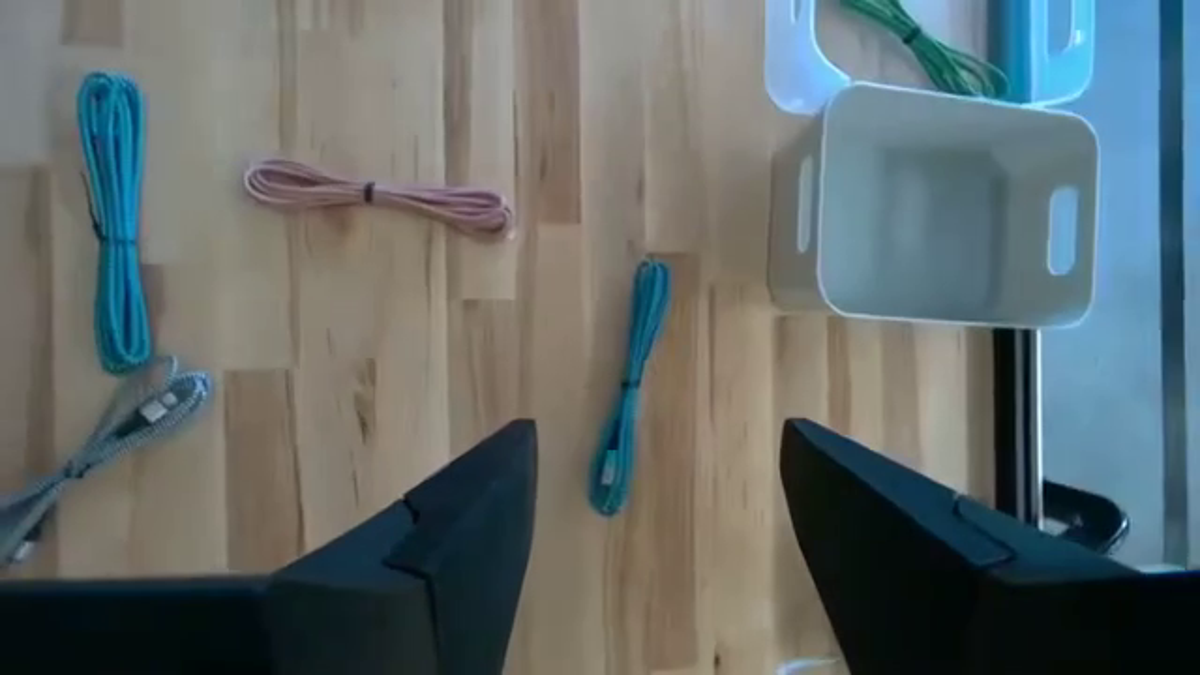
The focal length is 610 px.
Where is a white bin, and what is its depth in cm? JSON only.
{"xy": [927, 177], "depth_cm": 45.2}
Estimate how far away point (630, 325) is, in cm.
40.9
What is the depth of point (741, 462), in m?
0.43
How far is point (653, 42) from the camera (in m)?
0.42
